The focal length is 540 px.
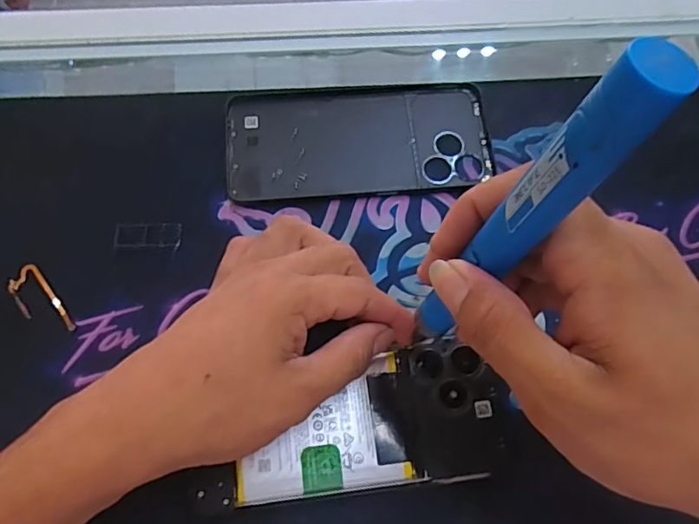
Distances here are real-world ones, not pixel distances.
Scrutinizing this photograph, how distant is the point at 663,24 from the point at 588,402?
338mm

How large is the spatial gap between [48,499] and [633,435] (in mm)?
206

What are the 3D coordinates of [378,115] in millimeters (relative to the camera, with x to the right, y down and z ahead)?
(19, -96, 353)

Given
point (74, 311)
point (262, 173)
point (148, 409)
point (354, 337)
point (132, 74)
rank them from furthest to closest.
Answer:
1. point (132, 74)
2. point (262, 173)
3. point (74, 311)
4. point (354, 337)
5. point (148, 409)

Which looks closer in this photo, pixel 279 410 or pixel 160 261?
pixel 279 410

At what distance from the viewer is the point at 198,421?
21.5cm

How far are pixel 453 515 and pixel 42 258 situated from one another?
26.6cm

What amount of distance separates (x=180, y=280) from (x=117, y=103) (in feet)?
0.403

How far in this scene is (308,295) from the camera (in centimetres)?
24.2

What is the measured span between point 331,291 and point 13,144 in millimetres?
236

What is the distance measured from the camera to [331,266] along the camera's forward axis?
0.273m

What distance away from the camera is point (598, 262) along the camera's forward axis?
0.565 ft

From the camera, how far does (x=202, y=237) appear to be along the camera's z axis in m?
0.321

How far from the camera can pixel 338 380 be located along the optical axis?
24.5 cm

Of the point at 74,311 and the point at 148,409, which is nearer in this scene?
the point at 148,409

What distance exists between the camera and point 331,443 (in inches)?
10.88

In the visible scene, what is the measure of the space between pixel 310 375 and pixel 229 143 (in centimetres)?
17.1

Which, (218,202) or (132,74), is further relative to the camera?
(132,74)

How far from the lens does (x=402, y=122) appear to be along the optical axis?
351mm

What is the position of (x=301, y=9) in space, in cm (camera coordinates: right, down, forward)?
(-3.6, -18.9, 40.5)

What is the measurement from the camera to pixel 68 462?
0.206m

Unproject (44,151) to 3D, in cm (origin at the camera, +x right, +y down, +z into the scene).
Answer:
(-19.0, -6.9, 33.7)

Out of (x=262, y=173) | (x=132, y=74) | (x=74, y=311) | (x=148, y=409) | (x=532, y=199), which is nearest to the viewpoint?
(x=532, y=199)
